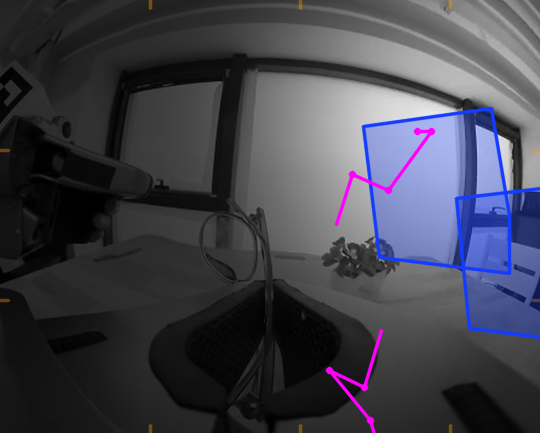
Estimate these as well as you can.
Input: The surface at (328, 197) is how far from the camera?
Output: About 1.048 m.
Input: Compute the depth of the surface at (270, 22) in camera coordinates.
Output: About 0.572 m.
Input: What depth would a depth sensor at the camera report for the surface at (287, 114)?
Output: About 0.975 m.
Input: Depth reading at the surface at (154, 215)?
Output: About 1.073 m.
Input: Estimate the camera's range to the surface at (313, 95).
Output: About 0.945 m.
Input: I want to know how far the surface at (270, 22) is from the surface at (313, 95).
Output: About 0.483 m.
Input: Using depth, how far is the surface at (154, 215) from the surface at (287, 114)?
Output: About 1.055 m.
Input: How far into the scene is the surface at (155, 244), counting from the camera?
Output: About 0.674 m.
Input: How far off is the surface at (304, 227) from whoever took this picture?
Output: About 1.087 m.
